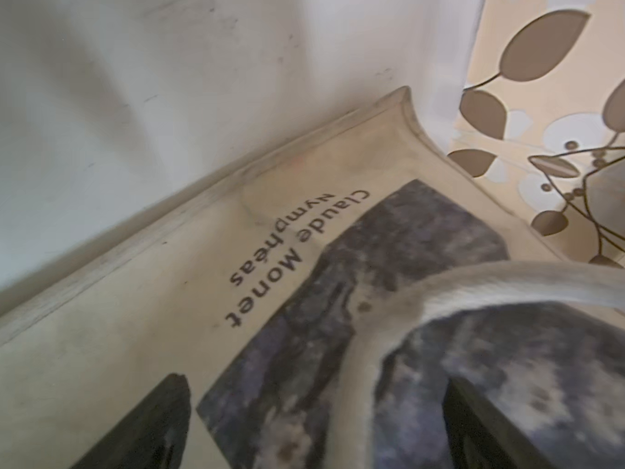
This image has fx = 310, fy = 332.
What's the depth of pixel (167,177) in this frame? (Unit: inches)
Roughly 6.0 in.

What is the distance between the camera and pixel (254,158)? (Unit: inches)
Roughly 7.6 in.

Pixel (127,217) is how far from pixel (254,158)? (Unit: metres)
Roughly 0.078 m.

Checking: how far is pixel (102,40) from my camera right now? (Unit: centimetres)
Roughly 10.8 cm.

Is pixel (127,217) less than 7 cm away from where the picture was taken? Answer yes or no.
No.

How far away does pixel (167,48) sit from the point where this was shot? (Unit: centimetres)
Roughly 12.6 cm.

